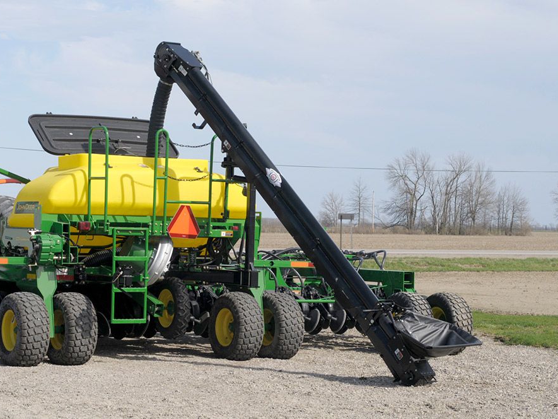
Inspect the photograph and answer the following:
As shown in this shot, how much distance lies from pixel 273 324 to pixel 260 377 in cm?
171

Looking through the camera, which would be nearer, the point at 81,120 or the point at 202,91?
the point at 202,91

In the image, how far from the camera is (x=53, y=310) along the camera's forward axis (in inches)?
417

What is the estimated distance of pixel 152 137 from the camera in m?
12.4

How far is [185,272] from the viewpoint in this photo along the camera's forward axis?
12.3 m

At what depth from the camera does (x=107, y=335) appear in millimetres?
11586

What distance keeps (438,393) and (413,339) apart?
0.59m

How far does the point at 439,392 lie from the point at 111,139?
22.1ft

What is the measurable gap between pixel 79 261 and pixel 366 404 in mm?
4958

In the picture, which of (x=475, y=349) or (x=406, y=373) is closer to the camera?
(x=406, y=373)

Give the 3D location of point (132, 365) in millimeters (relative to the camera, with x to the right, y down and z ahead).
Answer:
(-1788, 1908, 10494)

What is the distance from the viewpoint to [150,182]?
11.5 metres

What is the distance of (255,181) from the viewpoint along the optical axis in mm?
10390

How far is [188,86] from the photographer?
1132cm

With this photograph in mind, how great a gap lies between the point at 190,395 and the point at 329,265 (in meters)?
2.33

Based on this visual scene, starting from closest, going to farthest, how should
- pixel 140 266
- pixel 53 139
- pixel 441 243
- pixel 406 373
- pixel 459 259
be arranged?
pixel 406 373
pixel 140 266
pixel 53 139
pixel 459 259
pixel 441 243

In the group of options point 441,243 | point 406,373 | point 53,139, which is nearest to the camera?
point 406,373

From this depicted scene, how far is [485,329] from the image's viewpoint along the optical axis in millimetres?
14777

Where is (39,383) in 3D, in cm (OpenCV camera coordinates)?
(-250, 181, 894)

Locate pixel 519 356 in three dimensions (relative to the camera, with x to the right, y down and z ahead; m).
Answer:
(3.24, 1.98, 11.59)

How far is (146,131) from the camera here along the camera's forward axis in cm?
1363

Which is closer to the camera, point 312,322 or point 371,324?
point 371,324

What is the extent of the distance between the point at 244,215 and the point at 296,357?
230cm
